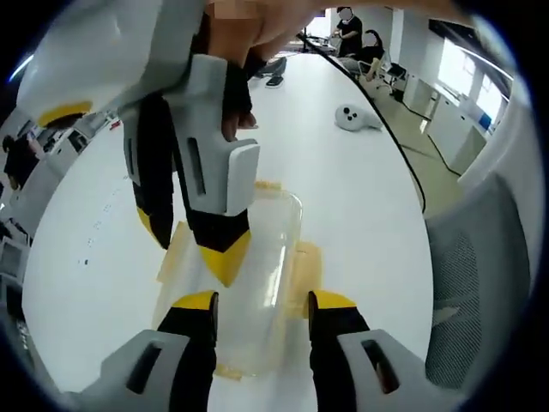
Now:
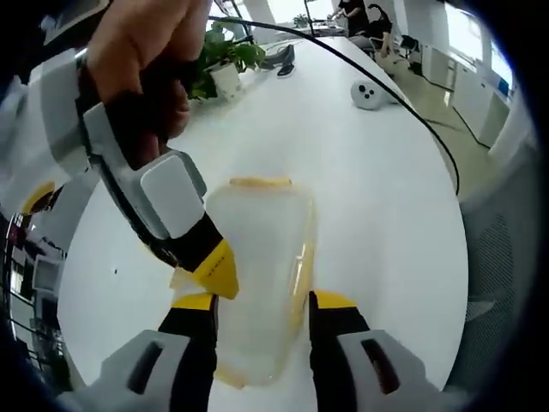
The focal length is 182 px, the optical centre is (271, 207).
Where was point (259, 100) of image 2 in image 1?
hidden
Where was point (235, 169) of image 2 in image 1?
hidden
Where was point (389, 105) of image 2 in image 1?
[369, 128]
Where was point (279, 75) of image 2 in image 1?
[267, 85]
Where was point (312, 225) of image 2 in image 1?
[297, 228]
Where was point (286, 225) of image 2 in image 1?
[273, 227]
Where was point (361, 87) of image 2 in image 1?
[346, 109]
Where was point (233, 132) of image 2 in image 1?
hidden
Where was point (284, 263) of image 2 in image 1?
[271, 262]
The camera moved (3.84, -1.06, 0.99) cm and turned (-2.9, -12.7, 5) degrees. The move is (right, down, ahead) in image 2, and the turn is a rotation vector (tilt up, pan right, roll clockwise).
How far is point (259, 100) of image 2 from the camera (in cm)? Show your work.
In image 1: hidden, so can't triangulate
Estimated depth: about 42.1 cm
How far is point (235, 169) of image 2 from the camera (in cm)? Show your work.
In image 1: hidden, so can't triangulate
Estimated depth: about 30.0 cm
